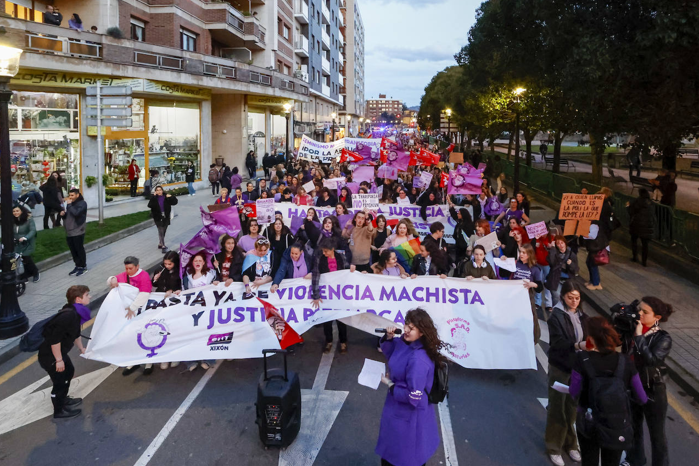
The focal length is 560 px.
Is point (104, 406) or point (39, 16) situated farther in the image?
point (39, 16)

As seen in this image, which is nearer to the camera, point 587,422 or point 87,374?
point 587,422

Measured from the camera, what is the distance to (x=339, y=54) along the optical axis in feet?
243

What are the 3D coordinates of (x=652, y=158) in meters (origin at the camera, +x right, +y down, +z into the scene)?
(17.96, -4.43, 33.35)

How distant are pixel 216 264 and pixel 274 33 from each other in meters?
32.2

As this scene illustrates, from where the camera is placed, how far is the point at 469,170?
15716 mm

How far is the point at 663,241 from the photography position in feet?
43.9

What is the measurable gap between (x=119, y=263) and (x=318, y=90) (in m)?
46.1

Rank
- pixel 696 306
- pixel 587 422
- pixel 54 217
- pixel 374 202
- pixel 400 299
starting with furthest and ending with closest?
pixel 54 217 > pixel 374 202 > pixel 696 306 > pixel 400 299 > pixel 587 422

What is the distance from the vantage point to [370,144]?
25796 millimetres

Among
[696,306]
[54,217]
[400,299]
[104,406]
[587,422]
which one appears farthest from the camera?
[54,217]

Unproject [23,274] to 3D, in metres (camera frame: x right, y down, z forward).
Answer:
(-6.06, 0.78, 10.45)

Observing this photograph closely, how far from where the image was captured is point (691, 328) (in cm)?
874

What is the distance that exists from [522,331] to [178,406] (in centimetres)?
415

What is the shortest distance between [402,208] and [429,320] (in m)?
10.2

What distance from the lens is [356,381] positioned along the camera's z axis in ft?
22.7

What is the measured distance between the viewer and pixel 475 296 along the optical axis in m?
7.20

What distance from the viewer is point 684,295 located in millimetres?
10632

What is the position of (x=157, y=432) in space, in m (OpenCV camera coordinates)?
(-1.94, 2.01, 5.67)

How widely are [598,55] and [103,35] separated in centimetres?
1683

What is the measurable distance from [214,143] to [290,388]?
29.6m

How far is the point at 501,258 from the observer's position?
8865 millimetres

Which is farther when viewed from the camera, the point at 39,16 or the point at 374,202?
the point at 39,16
